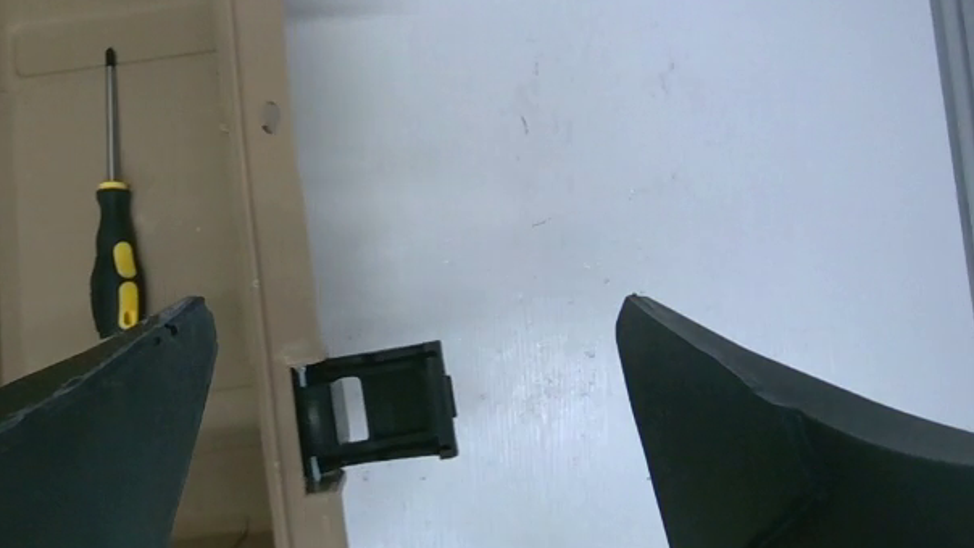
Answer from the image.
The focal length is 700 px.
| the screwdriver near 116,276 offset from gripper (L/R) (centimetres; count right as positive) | -18.5 |
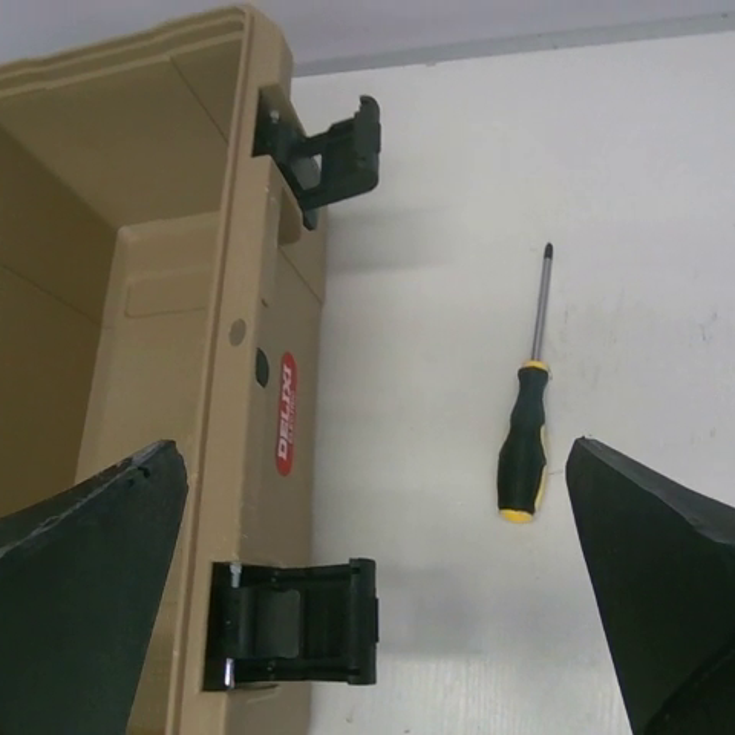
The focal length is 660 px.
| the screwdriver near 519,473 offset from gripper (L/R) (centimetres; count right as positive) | 8.2 |
